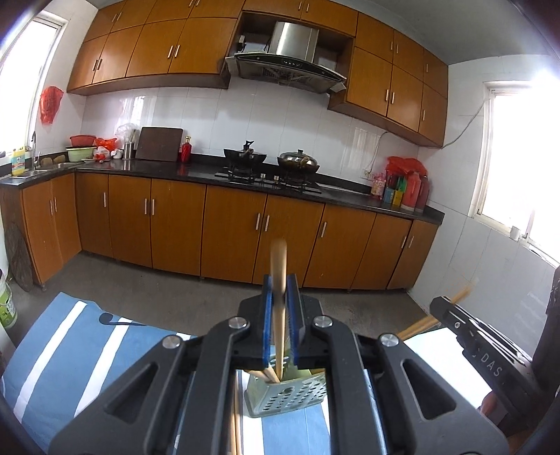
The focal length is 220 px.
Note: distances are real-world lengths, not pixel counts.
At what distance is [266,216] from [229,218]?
23.7 centimetres

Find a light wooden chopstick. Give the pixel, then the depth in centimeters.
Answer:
(279, 280), 10.8 centimeters

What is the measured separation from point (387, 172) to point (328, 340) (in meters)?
2.122

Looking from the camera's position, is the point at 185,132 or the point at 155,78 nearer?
the point at 155,78

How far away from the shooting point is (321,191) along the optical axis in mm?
1529

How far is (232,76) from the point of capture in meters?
1.470

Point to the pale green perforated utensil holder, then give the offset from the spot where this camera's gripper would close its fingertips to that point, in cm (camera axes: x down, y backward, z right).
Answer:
(291, 397), offset (19.1, -9.1, 1.6)

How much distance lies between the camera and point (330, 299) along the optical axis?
5.214 ft

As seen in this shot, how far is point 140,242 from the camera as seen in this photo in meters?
1.306

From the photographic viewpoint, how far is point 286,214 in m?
1.364

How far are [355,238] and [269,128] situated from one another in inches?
44.46

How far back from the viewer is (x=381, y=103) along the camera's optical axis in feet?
4.410

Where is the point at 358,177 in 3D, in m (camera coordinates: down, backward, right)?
(-0.486, -1.916, 0.749)

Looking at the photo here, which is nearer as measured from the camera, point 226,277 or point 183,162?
point 226,277

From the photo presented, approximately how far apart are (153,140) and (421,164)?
2538mm

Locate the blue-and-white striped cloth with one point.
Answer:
(63, 350)

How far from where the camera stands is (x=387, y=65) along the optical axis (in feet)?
3.999

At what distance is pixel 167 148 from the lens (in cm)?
155.5

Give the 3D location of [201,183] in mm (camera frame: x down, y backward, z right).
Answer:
(-272, -1229, -477)

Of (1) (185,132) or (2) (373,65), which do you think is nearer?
(2) (373,65)
